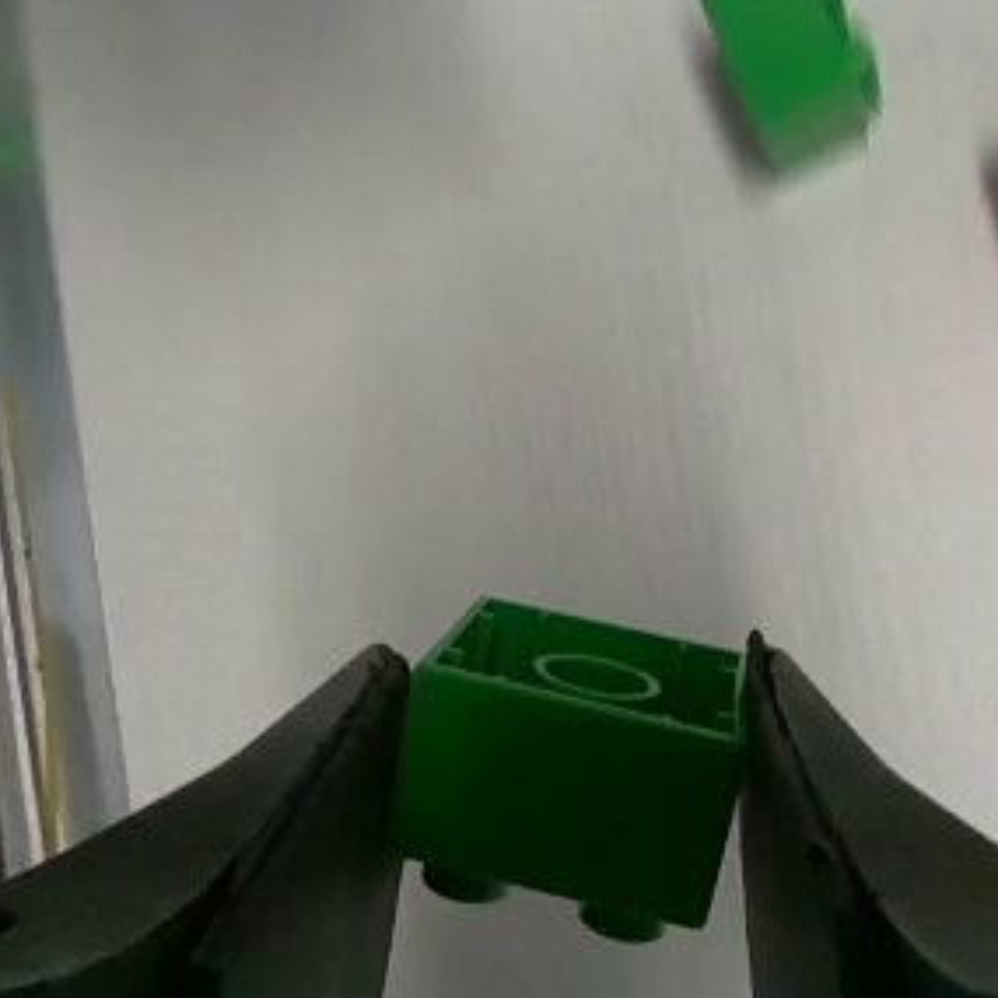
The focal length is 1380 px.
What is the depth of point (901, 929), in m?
0.075
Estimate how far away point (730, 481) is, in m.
0.267
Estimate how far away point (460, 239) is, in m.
0.282
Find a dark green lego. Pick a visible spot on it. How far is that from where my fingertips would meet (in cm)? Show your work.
Where the fingertips would meet: pixel (576, 677), depth ≈ 14.9 cm
Dark green lego: pixel (569, 747), depth ≈ 12.6 cm
Ahead = object depth - fingertip depth = 12.6 - 14.9 = -2.3 cm
Right of the fingertips ≈ 0.0 cm
Down from the fingertips ≈ 0.4 cm
Distance = sqrt(ahead^2 + right^2 + down^2) = sqrt((-2.3)^2 + 0.0^2 + 0.4^2) = 2.3 cm
